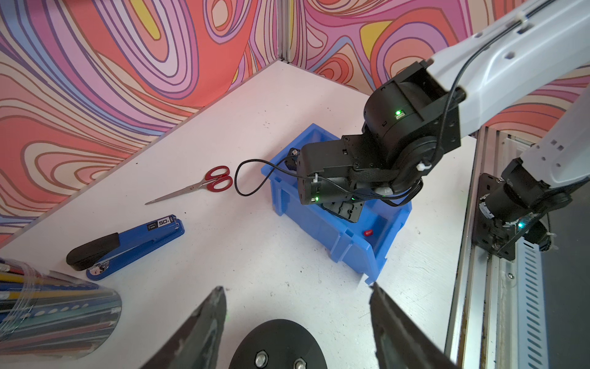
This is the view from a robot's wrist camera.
Operator: Determine if the end effector, advanced 250 millimetres along its pointing direction, would still be short of the blue plastic bin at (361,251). Answer yes or no.
Robot: no
Operator: would 100 millimetres of forward travel leave the gripper short of the pencil cup
Answer yes or no.
Robot: no
Operator: What left-right and up-down translation of the end effector aligns it with the pencil cup, leaving depth alone? Tell me briefly.
Robot: 271 millimetres to the left and 147 millimetres down.
Operator: hmm, the blue stapler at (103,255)... left of my hand or right? Tell me briefly.
Robot: It's left for the blue stapler.
